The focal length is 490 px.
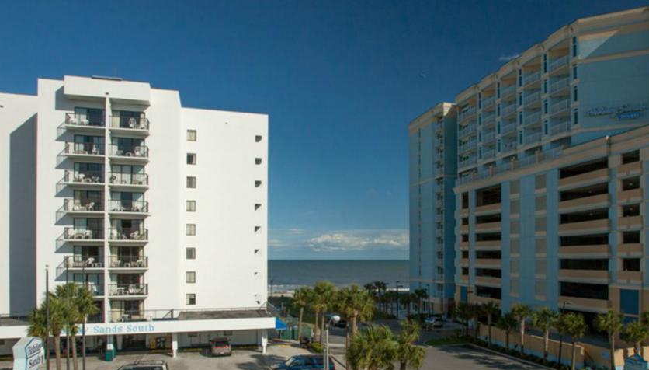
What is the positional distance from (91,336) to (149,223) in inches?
508

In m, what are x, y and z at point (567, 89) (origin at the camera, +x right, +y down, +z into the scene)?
(30.17, -11.76, 58.38)

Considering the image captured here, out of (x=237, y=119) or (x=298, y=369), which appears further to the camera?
(x=237, y=119)

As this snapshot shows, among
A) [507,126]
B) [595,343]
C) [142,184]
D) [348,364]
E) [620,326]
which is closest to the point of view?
[348,364]

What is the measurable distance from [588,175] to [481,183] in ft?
65.1

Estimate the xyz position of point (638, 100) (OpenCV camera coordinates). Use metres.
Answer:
(34.83, -9.35, 51.46)

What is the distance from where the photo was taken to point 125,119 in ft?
183

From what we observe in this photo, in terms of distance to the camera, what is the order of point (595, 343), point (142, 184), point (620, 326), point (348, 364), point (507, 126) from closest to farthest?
point (348, 364)
point (620, 326)
point (595, 343)
point (142, 184)
point (507, 126)

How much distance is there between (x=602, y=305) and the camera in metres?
46.5

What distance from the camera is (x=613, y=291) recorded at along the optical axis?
4564cm

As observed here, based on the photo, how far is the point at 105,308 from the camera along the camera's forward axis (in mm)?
52711

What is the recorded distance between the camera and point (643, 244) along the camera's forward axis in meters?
43.3

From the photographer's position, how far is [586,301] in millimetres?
48246

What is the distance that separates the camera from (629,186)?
157 feet

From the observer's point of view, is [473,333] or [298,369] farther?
[473,333]

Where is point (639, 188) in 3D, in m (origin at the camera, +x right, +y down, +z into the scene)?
(30.52, 0.32, 44.60)

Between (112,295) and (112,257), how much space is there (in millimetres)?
3979

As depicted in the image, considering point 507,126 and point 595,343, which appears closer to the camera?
point 595,343

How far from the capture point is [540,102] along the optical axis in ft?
213

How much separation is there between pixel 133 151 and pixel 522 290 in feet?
158

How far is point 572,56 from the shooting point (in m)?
57.5

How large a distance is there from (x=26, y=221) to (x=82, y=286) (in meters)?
11.8

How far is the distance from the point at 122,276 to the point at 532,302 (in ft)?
153
